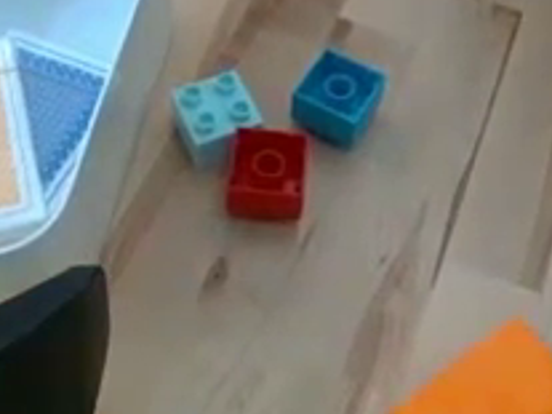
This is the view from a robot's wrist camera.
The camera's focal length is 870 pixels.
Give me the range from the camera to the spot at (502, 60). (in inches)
16.6 in
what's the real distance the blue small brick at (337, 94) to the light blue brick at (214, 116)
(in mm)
57 mm
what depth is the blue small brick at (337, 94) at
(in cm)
38.5 cm
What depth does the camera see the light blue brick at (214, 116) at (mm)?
369 mm
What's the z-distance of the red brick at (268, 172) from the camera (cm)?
36.7 cm
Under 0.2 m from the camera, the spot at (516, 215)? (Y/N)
N
